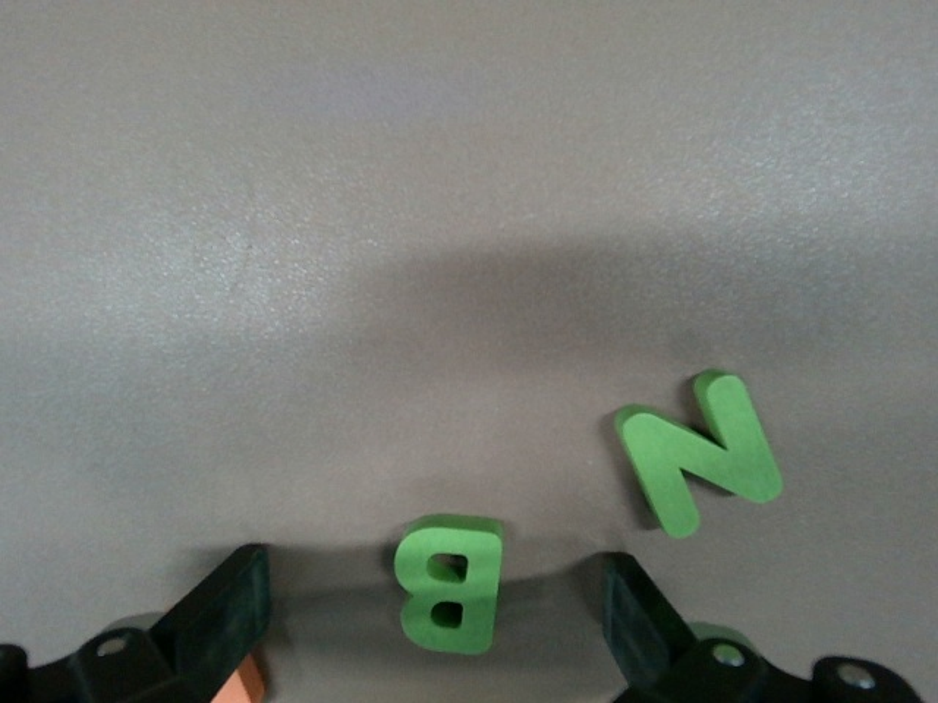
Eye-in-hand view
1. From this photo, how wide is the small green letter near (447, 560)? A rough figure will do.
about 24mm
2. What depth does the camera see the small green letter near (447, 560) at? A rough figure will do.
about 138mm
